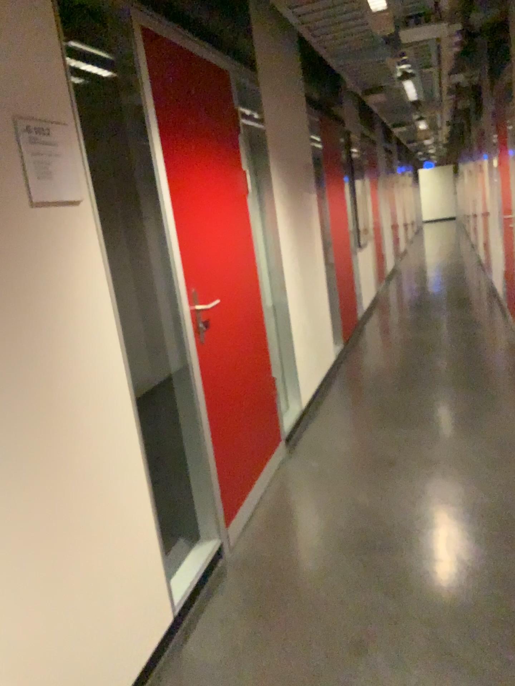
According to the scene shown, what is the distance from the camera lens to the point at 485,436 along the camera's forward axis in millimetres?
3227

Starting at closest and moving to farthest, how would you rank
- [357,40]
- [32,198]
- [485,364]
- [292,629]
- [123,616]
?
1. [32,198]
2. [123,616]
3. [292,629]
4. [357,40]
5. [485,364]

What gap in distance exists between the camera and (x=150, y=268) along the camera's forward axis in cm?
220

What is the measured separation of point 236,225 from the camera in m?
2.89

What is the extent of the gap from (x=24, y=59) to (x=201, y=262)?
43.3 inches

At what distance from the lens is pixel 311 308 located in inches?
168

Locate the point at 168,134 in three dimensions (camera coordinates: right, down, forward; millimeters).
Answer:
(-333, -770, 2207)

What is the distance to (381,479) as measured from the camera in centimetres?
292

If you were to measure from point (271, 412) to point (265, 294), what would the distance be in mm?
687

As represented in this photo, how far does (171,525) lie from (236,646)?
846 millimetres

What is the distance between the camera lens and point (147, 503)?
186 centimetres

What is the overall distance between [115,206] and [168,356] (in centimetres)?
190

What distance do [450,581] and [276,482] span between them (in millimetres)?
1129

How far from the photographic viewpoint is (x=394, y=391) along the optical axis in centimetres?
416

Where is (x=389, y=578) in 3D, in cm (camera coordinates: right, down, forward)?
(49, 91, 216)

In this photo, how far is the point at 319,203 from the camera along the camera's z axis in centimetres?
479

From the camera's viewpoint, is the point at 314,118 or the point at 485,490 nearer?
the point at 485,490

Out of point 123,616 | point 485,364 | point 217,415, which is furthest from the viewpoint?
point 485,364

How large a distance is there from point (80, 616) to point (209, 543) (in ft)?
3.35

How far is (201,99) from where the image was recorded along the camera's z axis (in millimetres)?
2559

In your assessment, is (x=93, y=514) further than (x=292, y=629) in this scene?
No

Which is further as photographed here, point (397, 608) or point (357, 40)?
point (357, 40)

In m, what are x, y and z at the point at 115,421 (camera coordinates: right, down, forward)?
(-0.42, 0.26, 1.73)
